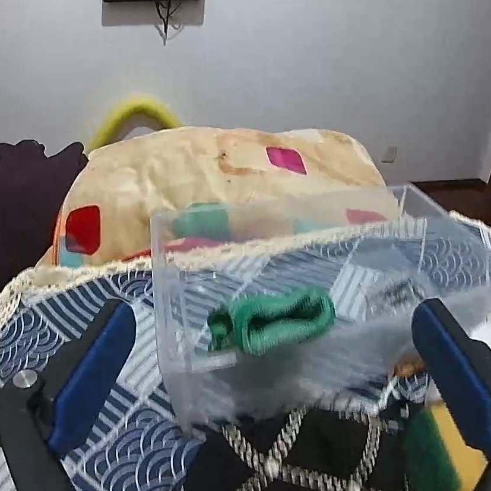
How wide is the green knit cloth at (259, 323), for grasping purposes? Roughly is fine.
Answer:
About 28 mm across.
What is the distance between the camera and the green knit cloth at (259, 323)? Roughly is fine.
Answer:
About 181 mm.
